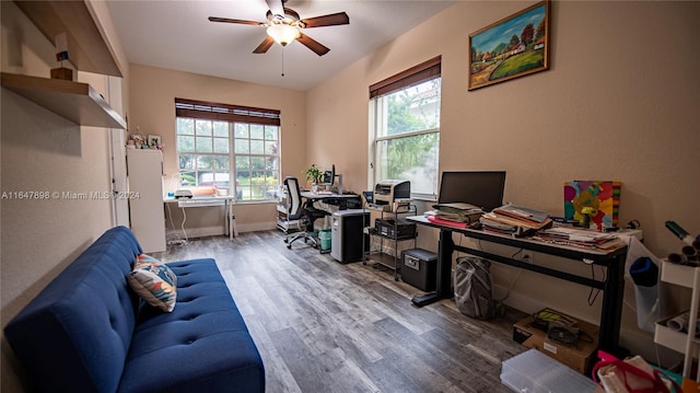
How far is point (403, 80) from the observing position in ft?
11.4

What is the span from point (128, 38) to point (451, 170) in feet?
13.9

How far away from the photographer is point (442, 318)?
228cm

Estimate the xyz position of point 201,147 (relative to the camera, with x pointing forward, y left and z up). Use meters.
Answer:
(5.07, 2.62, 0.87)

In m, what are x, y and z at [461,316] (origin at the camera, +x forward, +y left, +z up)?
(2.30, -0.89, -0.97)

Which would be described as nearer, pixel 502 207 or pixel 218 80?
pixel 502 207

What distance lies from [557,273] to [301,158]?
4910mm

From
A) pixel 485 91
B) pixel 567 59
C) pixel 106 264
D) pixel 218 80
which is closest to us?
pixel 106 264

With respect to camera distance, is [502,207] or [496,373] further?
[502,207]

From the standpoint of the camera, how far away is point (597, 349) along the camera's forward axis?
5.49 feet

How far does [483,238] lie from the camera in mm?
2043

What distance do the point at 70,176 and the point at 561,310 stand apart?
10.7 feet

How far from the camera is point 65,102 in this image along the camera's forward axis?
1086 millimetres

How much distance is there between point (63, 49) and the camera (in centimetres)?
111

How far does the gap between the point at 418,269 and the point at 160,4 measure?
12.2 feet

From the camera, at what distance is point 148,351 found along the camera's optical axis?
3.74 ft

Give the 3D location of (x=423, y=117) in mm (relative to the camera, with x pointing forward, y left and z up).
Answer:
(3398, -876, 934)

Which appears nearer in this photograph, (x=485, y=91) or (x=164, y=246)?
(x=485, y=91)

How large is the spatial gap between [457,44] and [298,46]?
6.77ft

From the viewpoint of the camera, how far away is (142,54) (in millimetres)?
4051

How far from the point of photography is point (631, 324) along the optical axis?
185cm

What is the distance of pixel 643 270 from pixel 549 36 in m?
1.73

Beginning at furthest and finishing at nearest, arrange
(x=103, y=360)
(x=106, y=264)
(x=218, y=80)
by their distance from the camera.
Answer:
1. (x=218, y=80)
2. (x=106, y=264)
3. (x=103, y=360)
